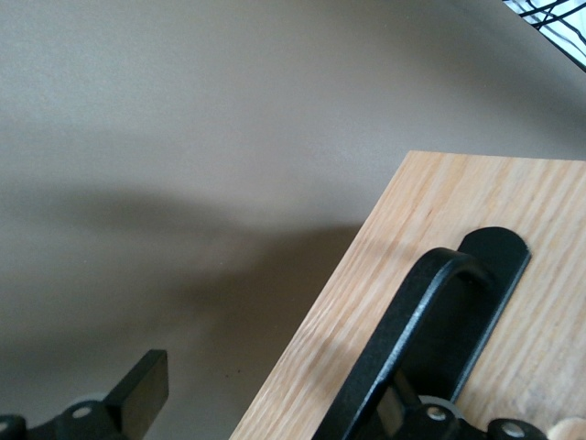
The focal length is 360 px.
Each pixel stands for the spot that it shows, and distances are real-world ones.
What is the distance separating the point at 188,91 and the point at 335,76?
6.20 inches

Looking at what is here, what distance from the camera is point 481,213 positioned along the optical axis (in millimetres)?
177

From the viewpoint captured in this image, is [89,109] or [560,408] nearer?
[560,408]

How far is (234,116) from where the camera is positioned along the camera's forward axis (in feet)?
1.093

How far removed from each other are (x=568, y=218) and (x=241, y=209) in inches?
10.48

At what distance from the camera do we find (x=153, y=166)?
0.308 metres

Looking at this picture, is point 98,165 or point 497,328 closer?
point 497,328

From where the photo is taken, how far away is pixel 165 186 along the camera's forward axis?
316 mm

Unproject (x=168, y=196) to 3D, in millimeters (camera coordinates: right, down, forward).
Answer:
(-115, -26, 319)

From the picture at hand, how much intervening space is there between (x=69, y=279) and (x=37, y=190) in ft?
0.253

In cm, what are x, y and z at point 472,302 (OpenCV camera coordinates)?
(7.5, 3.3, 15.1)

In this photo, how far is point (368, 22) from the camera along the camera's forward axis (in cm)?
38.1

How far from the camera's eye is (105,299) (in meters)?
0.314

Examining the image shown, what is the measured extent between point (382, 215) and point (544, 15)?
1.766 ft

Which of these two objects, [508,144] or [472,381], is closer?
[472,381]

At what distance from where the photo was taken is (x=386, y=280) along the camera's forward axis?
0.615 feet

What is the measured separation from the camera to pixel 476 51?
47.2cm

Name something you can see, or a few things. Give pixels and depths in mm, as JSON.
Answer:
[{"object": "handle", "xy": [412, 331], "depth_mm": 125}]
